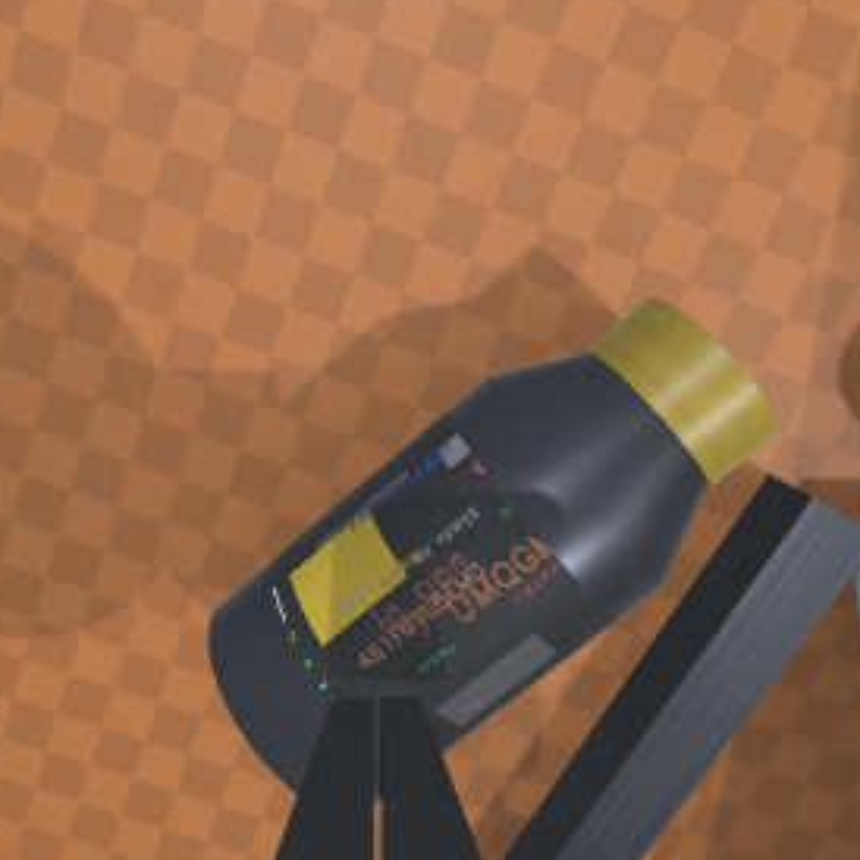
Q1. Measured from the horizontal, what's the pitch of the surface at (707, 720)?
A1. 0 deg

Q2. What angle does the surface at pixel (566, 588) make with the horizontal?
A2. 11 deg

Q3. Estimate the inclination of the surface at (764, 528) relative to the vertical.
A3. 0 deg

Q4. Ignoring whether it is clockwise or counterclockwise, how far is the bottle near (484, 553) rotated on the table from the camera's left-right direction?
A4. 41 deg

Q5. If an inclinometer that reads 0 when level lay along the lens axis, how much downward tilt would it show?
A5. 77 deg

